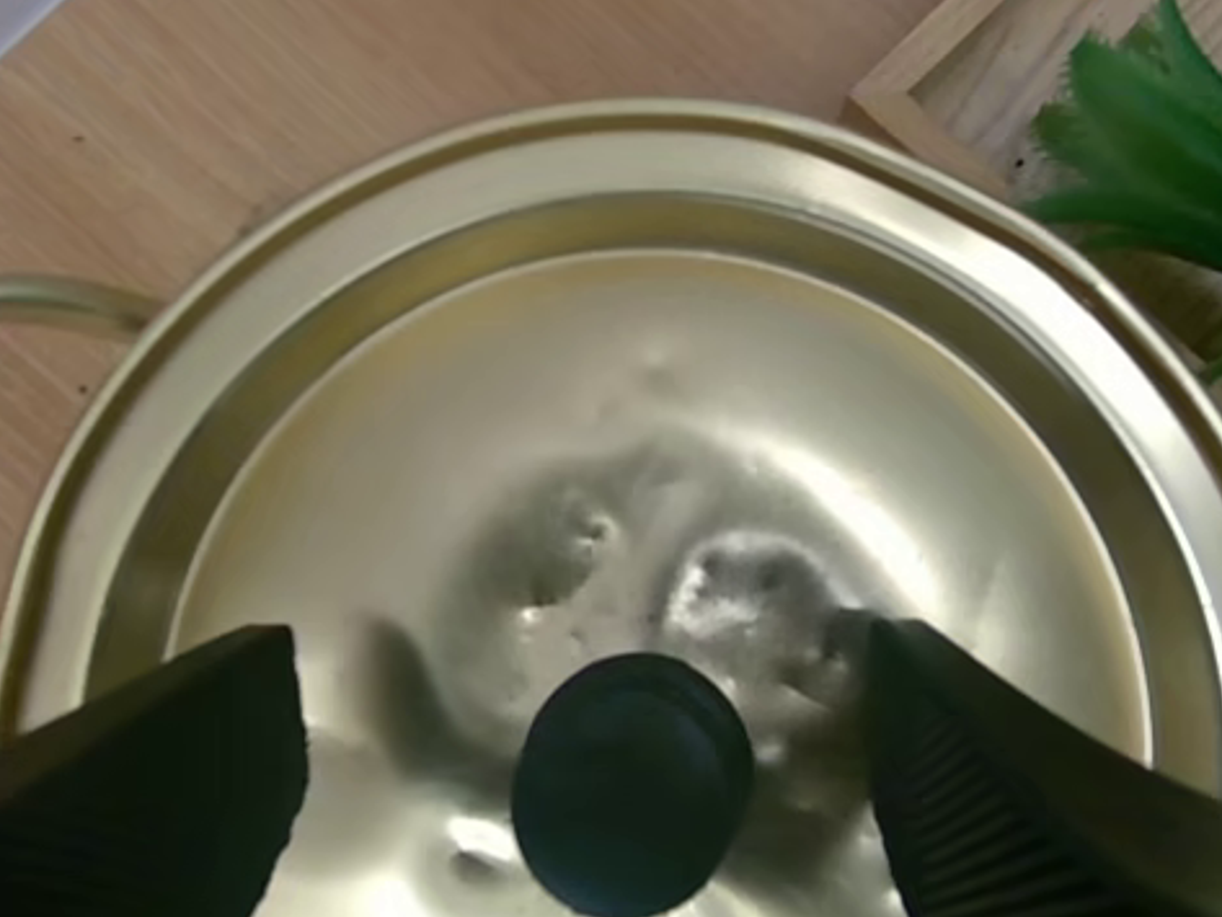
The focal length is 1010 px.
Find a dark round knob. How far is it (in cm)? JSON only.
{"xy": [636, 760], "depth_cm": 10.2}
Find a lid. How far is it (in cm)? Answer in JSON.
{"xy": [579, 386], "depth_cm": 13.5}
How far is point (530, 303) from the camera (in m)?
0.137
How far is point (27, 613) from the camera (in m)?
0.130
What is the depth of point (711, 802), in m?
0.102
